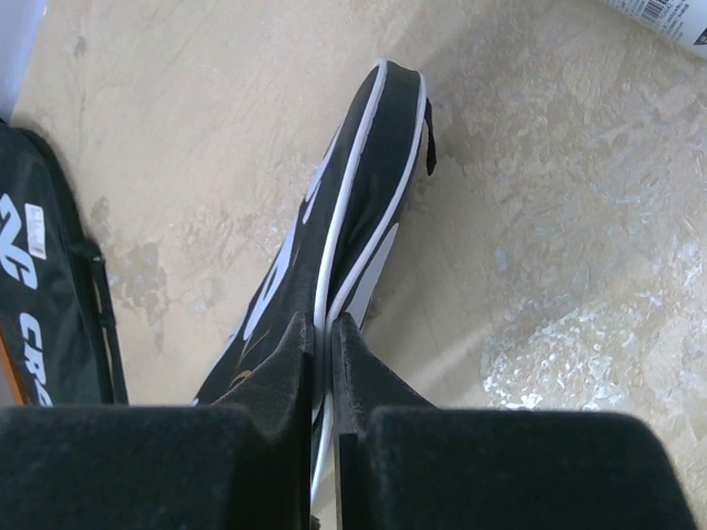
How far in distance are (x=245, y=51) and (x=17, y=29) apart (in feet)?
1.016

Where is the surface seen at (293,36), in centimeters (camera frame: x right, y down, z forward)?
(-4.5, -16.7, 35.1)

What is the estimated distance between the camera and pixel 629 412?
0.962 ft

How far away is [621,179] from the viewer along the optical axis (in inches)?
10.75

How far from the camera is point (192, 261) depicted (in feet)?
1.453

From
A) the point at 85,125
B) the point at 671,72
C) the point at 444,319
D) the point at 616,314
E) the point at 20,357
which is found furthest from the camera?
the point at 20,357

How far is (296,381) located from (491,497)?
0.206 ft

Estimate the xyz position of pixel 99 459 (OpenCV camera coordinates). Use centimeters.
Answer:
(-1.7, 1.3, 3.1)

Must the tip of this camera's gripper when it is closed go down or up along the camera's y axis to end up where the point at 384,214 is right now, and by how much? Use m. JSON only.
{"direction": "up", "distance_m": 0.033}

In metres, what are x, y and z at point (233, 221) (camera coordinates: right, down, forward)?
(-0.104, -0.038, 0.410)

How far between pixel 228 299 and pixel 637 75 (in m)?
0.341

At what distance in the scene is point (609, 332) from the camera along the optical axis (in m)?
0.290

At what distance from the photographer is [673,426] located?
28.3cm

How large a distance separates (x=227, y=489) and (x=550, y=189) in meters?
0.295

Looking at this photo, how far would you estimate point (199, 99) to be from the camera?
40.3 cm

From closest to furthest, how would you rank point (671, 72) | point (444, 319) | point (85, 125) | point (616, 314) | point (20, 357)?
point (671, 72) < point (616, 314) < point (444, 319) < point (85, 125) < point (20, 357)

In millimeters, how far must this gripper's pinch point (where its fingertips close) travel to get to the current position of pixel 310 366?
51

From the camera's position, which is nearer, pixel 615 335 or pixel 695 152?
pixel 695 152

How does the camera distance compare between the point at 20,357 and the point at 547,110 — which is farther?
the point at 20,357

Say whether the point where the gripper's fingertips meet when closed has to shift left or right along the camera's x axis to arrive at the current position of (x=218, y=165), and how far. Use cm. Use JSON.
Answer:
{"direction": "left", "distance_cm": 10.7}

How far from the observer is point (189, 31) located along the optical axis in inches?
15.53

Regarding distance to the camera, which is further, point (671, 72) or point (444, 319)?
point (444, 319)

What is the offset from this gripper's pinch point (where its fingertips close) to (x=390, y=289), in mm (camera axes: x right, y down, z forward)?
(36, 0, 203)

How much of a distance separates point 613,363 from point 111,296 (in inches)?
18.82

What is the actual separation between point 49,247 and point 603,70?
1.784 feet

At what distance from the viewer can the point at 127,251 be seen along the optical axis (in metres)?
0.485

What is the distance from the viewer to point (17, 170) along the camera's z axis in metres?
0.513
